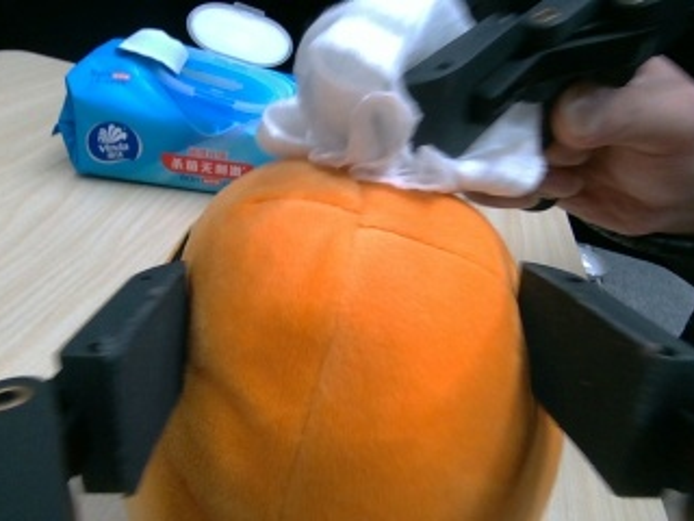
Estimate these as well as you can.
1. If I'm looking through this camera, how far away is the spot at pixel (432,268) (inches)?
3.3 in from the camera.
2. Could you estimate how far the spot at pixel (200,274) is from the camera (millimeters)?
Close to 89 mm.
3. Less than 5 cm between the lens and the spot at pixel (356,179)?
no
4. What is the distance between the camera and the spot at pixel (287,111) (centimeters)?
Maybe 10.6 cm.
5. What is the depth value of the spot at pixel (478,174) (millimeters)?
About 106 mm from the camera.
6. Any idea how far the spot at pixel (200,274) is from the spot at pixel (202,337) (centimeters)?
Estimated: 1.3 cm.
